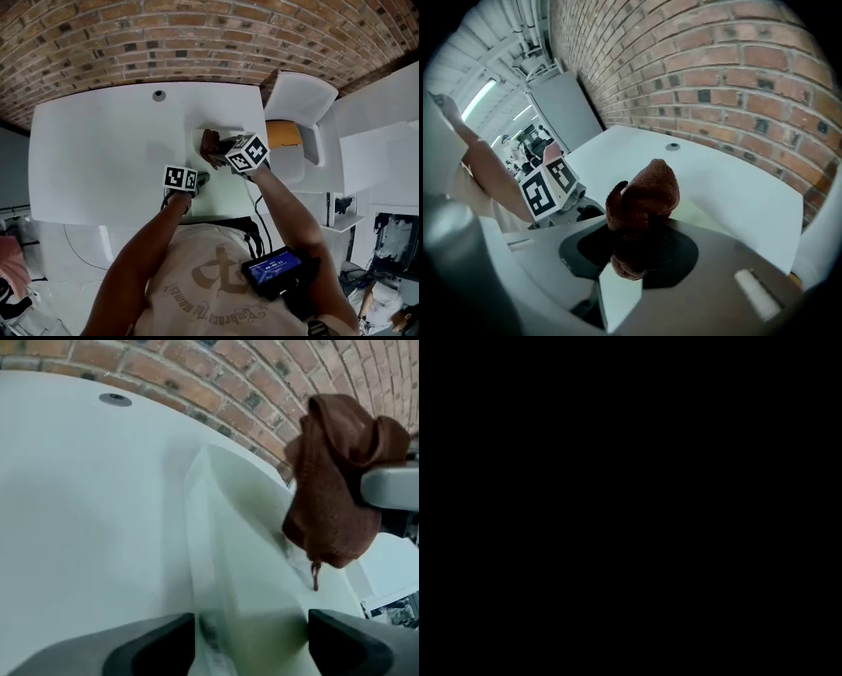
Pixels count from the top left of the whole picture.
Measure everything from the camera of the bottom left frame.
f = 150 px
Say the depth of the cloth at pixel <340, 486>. 6.9 centimeters
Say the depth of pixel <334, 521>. 7.4 centimeters
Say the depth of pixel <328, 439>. 7.1 centimeters
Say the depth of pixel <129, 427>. 21.5 centimeters
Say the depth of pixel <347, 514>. 7.0 centimeters
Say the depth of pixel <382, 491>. 5.2 centimeters
